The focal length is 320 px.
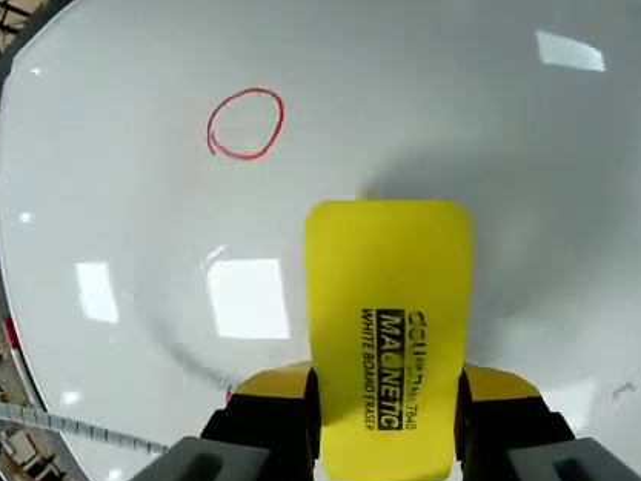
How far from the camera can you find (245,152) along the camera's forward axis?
0.480 feet

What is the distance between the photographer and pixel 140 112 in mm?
158

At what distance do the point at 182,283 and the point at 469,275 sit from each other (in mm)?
146

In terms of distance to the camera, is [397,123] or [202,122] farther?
[202,122]

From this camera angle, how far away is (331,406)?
92 millimetres

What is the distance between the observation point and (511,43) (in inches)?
4.30

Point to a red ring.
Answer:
(246, 125)

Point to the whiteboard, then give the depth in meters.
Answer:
(581, 159), 0.110 meters

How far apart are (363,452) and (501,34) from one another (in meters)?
0.181

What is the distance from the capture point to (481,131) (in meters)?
0.120

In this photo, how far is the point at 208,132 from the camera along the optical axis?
0.149 metres

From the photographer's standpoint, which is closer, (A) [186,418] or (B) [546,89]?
(B) [546,89]

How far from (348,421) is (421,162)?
104mm

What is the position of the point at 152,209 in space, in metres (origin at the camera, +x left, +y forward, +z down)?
(0.095, 0.164, -0.016)

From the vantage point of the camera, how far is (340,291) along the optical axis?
87 mm

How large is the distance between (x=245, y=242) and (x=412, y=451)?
0.114m

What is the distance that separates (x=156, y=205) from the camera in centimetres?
16.3

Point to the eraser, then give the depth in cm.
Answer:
(389,281), 8.4 cm

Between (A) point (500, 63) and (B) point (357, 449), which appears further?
(A) point (500, 63)

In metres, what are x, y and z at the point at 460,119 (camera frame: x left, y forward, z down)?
(-0.058, 0.122, -0.052)
